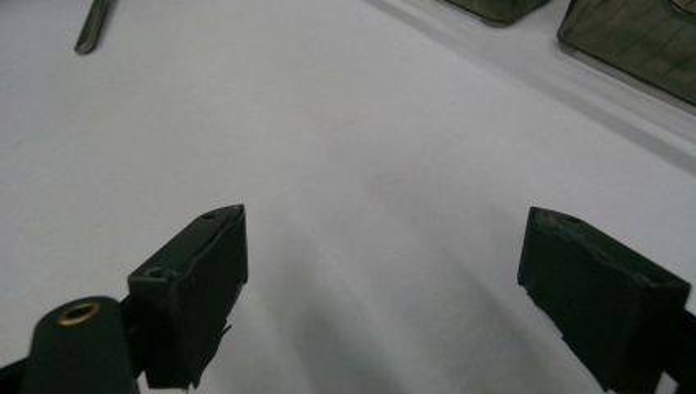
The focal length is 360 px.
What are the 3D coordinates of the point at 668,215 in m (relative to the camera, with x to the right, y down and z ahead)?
(0.108, 0.006, 0.119)

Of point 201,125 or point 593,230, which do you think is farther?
point 201,125

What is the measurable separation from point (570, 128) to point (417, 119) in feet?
0.20

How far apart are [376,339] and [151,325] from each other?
65 millimetres

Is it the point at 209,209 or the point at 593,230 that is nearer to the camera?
the point at 593,230

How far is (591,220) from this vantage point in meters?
0.12

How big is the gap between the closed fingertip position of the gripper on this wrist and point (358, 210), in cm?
2.1

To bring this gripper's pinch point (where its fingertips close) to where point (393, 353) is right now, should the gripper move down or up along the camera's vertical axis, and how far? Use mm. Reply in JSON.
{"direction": "down", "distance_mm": 39}

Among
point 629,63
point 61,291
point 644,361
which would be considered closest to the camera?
point 644,361

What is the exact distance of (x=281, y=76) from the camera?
18.5cm

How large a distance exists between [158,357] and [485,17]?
0.21 meters

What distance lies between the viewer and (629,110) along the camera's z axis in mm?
148

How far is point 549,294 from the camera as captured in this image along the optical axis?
8.1 cm

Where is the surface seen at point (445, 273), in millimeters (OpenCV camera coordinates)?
(32, 25, 115)

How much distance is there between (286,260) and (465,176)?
0.07 m

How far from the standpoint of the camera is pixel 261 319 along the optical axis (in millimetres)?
113

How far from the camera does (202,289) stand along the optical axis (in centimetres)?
6.8

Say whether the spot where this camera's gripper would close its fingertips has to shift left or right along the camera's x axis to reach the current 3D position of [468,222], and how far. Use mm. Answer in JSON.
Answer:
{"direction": "right", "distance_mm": 34}

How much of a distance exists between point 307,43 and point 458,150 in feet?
0.36

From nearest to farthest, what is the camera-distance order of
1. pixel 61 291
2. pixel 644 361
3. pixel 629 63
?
pixel 644 361, pixel 61 291, pixel 629 63

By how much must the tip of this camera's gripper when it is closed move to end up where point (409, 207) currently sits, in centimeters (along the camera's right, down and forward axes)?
(1.4, -0.3, 1.9)

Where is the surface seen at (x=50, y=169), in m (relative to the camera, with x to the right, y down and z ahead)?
(-0.137, -0.013, 0.163)

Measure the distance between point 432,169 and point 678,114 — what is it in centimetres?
10.4

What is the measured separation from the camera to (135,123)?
6.90 inches

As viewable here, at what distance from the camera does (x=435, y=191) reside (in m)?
0.13

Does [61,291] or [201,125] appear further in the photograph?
[201,125]

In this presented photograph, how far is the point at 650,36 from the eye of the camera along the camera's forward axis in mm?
143
